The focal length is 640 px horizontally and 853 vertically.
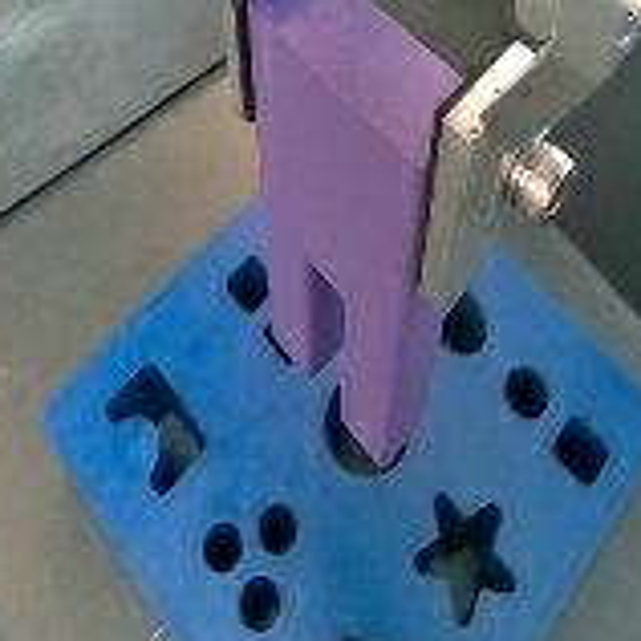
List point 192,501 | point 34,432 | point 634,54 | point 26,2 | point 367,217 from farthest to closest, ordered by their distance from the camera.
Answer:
point 26,2
point 34,432
point 634,54
point 192,501
point 367,217

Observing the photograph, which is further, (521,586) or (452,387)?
(452,387)

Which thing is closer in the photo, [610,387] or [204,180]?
[610,387]

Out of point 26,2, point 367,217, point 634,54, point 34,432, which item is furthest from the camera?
point 26,2

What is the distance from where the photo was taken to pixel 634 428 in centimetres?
31.2

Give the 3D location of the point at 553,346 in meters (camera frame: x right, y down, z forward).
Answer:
(0.122, 0.010, 0.330)

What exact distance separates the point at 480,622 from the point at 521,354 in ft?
0.344

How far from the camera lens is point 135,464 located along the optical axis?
12.35 inches

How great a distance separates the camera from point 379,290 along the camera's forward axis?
5.68 inches

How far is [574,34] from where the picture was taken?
0.302ft

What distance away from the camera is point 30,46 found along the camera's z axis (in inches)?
16.89

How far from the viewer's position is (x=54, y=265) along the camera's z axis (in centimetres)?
42.0

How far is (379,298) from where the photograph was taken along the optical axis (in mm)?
146

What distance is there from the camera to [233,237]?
0.364 meters

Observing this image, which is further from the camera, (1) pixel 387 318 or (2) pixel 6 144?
(2) pixel 6 144

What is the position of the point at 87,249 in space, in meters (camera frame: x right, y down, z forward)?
(-0.156, -0.036, 0.424)

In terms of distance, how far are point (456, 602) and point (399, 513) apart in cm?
5.8

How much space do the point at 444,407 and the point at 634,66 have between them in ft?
0.563

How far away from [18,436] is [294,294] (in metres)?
0.264

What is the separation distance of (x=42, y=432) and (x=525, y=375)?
0.907 ft

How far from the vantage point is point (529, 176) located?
0.105 metres

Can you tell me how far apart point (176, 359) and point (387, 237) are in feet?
0.736

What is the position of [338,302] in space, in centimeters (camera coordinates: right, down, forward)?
(0.6, -0.4, 19.1)
